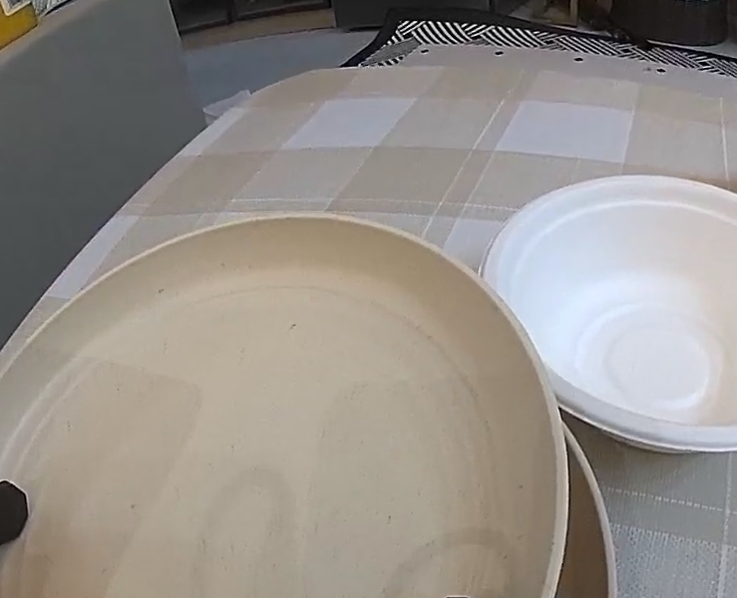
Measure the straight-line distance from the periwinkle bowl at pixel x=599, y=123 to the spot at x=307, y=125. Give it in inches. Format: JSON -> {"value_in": null}
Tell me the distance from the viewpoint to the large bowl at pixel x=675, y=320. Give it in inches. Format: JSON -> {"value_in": 10}
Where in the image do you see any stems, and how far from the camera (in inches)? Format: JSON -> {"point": null, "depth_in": null}
